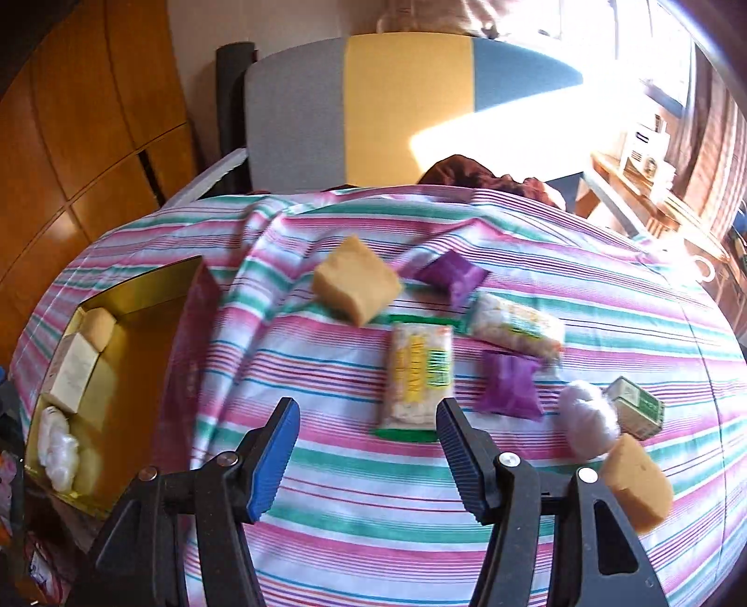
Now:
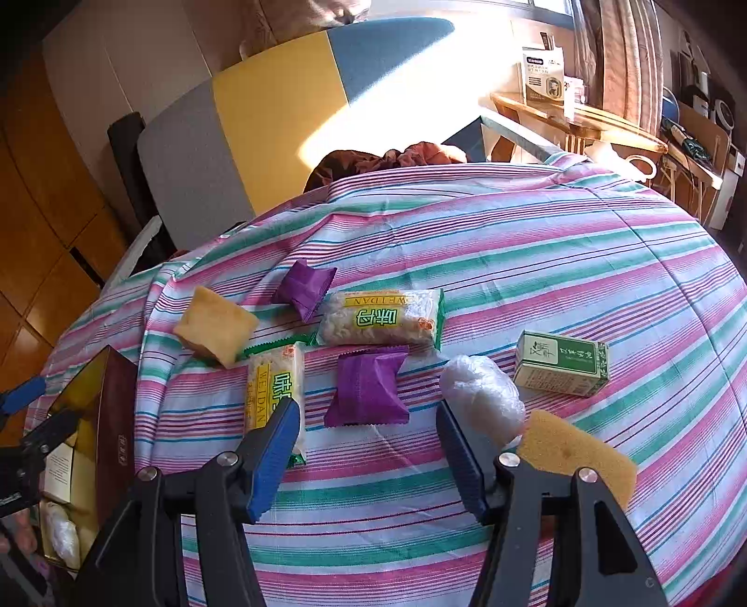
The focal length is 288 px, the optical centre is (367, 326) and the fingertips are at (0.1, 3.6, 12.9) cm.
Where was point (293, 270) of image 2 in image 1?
[449, 257]
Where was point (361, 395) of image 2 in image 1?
[515, 390]
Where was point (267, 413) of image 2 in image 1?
[422, 385]
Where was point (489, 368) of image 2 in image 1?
[600, 395]
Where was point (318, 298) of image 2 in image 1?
[468, 291]
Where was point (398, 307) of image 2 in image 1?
[540, 325]
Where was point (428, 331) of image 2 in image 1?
[558, 353]
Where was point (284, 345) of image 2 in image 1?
[435, 324]
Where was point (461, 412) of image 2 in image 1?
[575, 424]
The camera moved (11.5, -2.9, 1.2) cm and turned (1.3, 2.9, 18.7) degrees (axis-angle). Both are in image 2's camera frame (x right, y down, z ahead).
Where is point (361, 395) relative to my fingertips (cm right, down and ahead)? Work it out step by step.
In image 1: (515, 390)
Lens distortion: too large to triangulate
Estimated depth ≈ 18.1 cm
Right of the camera = (x − centre x) × depth ÷ focal length = (361 − 367) × 18.1 ÷ 288 = -0.4 cm
Down from the camera = (y − centre y) × depth ÷ focal length = (395 − 326) × 18.1 ÷ 288 = 4.3 cm
From the fingertips = (right, down, depth) − fingertips = (-0.4, 4.3, 18.1) − (0.1, 3.6, 12.9) = (-0.5, 0.7, 5.2) cm
Between the fingers? no
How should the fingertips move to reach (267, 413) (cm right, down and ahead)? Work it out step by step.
In image 1: (422, 385)
Lens distortion: small
With the camera's turn undone = (422, 385) rotated by (-1.3, -2.9, -18.7) degrees = (424, 373)
Disparity in x = 424 − 267 = 157 px
Pixels from centre = 424 − 367 = 57 px
Depth = (focal length × move right − pixels from centre × move ahead) ÷ disparity = (288 × 11.5 − 57 × 1.2) ÷ 157 = (3312 − 68.4) ÷ 157 = 3243.6 ÷ 157 = 20.7 cm
Right of the camera ≈ -7.7 cm
Down from the camera ≈ 6.7 cm
From the fingertips = (right, down, depth) − fingertips = (-7.7, 6.7, 20.7) − (0.1, 3.6, 12.9) = (-7.8, 3.1, 7.8) cm
Between the fingers? no
